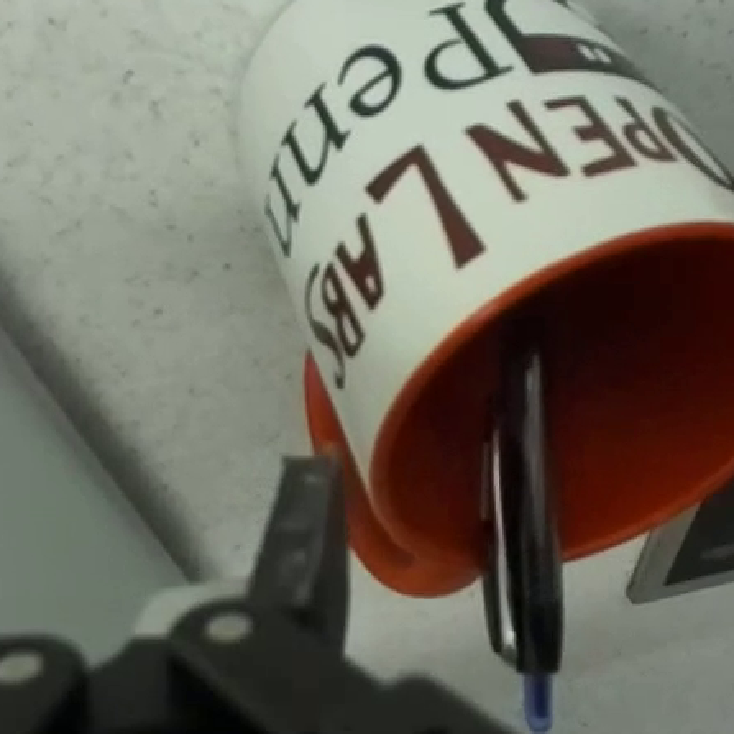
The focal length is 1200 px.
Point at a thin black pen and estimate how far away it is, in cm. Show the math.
Position in the image: (527, 516)
Edge pixels: (523, 337), (523, 680)
Size in the image = 680 − 337 = 343 px
Actual size ≈ 6.2 cm
Distance from the camera = focal length × actual size / size in the image = 1200 × 6.2 / 343 = 21.7 cm
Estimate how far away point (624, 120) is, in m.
0.196
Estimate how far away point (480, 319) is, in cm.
17.4
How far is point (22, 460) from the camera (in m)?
0.284
